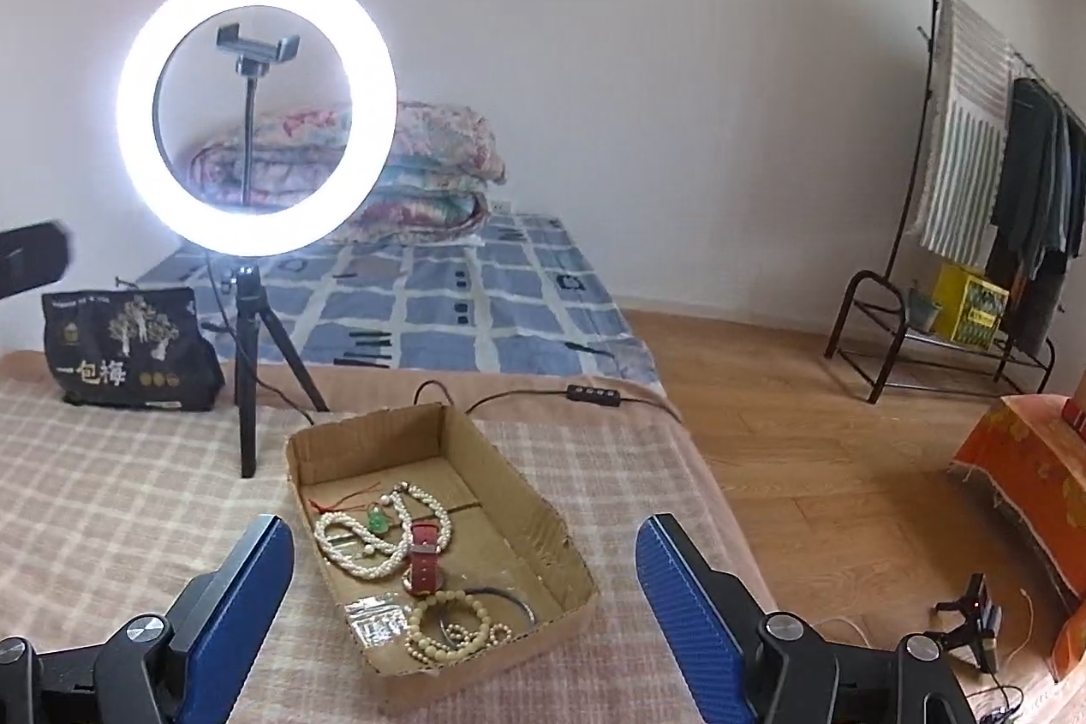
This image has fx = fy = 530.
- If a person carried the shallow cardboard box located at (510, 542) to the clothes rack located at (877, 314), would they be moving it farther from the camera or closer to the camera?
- Farther.
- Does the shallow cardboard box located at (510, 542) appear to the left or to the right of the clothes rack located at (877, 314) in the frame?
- Left.
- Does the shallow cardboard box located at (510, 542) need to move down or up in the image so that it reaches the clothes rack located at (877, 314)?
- Up.
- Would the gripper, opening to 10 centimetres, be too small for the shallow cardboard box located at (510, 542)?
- Yes.
